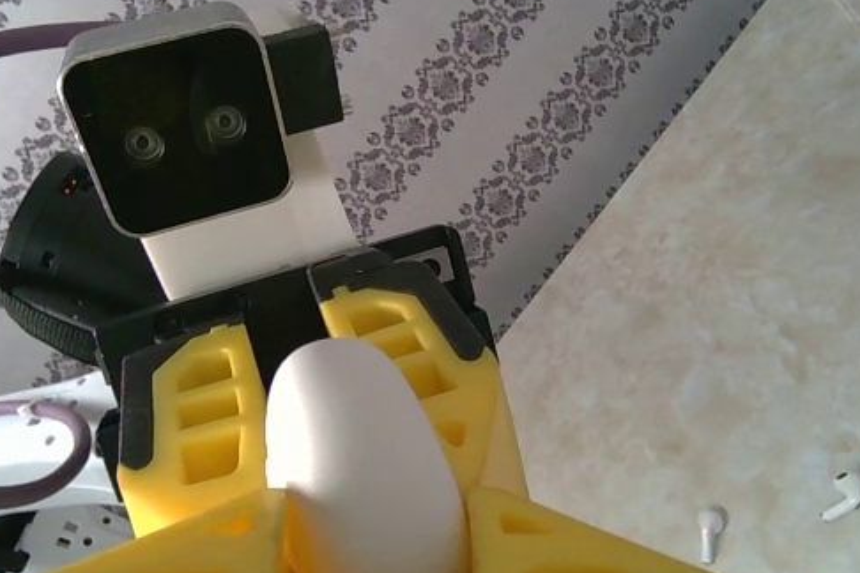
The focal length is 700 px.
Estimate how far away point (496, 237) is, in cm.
80.2
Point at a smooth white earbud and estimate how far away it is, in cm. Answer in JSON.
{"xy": [852, 483], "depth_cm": 38.5}
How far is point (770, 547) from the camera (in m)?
0.408
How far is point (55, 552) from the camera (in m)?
0.434
